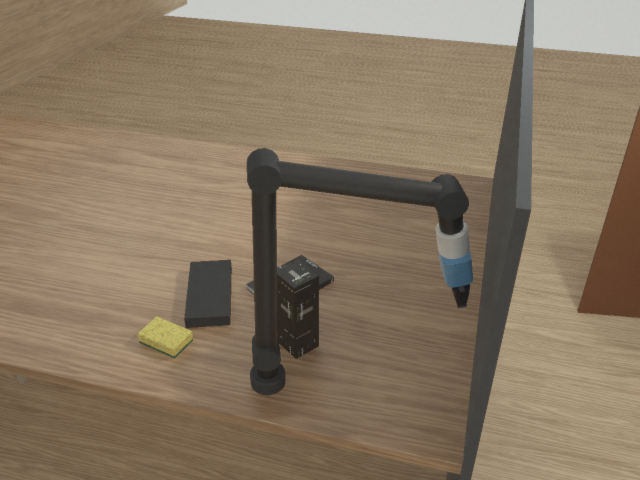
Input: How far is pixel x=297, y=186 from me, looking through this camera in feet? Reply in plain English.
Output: That's 3.5 feet.
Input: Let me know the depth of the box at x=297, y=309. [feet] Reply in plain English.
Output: About 4.4 feet.
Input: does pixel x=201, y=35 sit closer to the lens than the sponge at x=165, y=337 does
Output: no
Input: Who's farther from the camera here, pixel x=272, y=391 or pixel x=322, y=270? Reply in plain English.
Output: The farther one is pixel x=322, y=270.
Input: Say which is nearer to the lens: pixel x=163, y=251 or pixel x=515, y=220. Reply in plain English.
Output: The closer one is pixel x=515, y=220.
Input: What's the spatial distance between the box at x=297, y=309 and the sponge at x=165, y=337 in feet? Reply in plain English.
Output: The distance is about 1.0 feet.
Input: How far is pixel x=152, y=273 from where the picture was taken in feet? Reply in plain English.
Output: The camera is 5.5 feet from pixel x=152, y=273.
